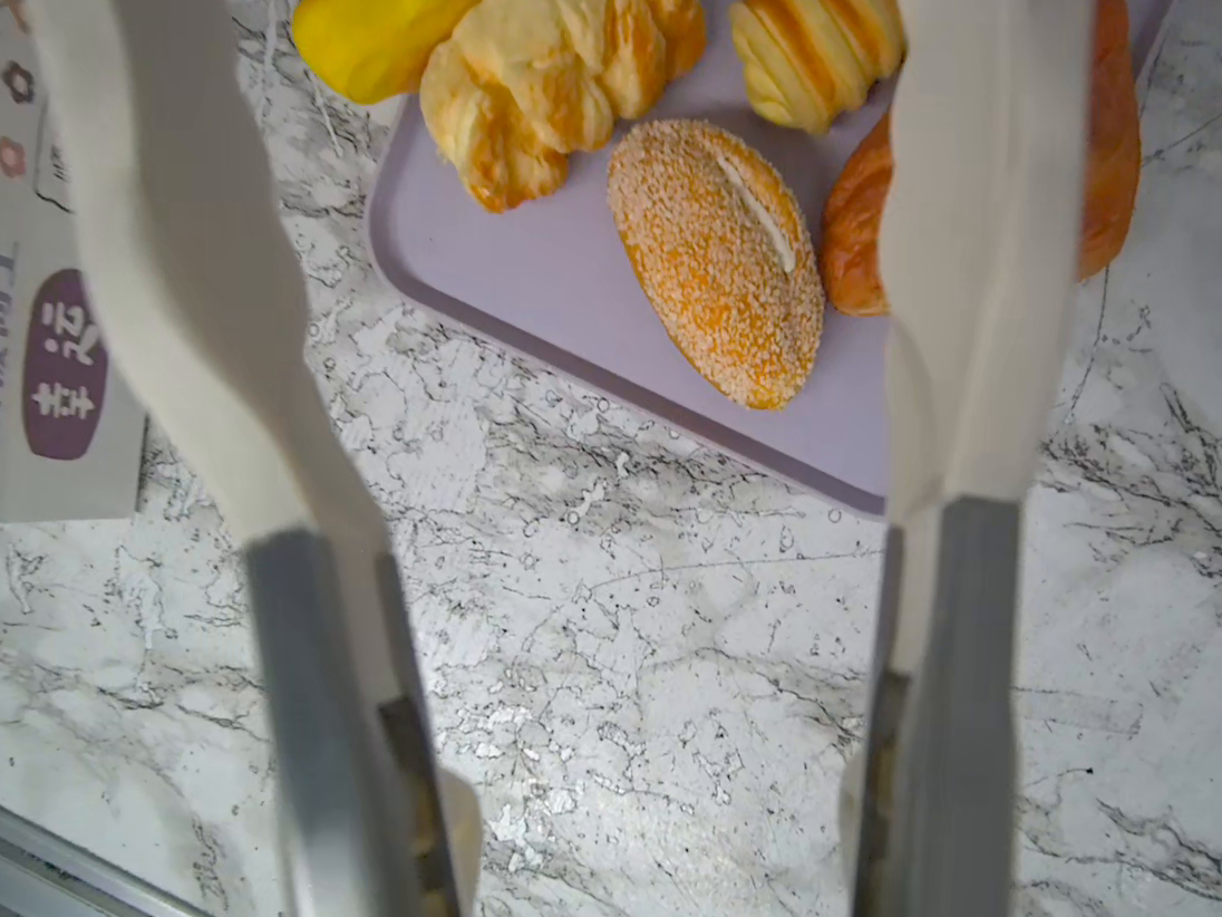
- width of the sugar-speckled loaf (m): 0.06
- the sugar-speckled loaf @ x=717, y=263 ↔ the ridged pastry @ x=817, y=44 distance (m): 0.09
